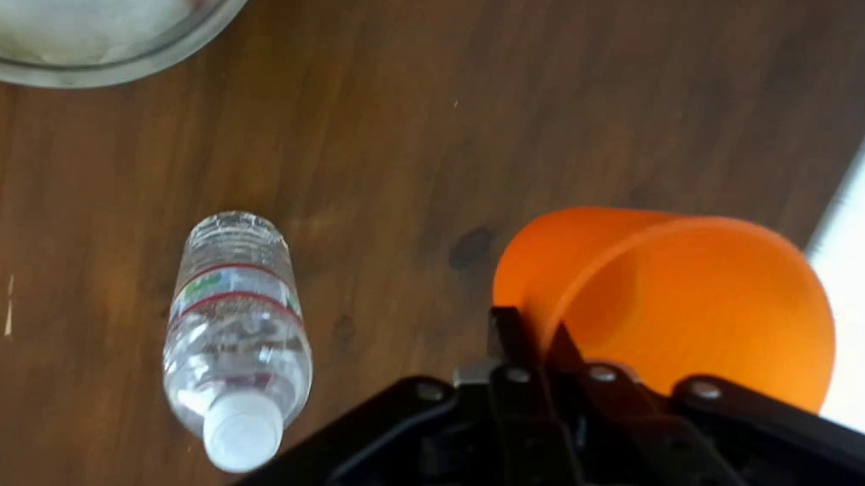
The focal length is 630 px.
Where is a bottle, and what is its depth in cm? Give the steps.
Location: (237, 344)
Edge pixels: (165, 342), (308, 342)
Size in the image = 308 - 165 = 143 px
Physical size: about 6.1 cm
Depth = focal length * physical size / size in the image = 630 * 6.1 / 143 = 26.9 cm
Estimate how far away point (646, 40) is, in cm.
43.7
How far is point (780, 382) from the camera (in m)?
0.174
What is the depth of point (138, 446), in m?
0.451
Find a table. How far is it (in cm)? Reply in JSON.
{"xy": [391, 139], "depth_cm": 41.5}
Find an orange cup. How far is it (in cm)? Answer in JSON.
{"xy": [698, 300], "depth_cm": 19.1}
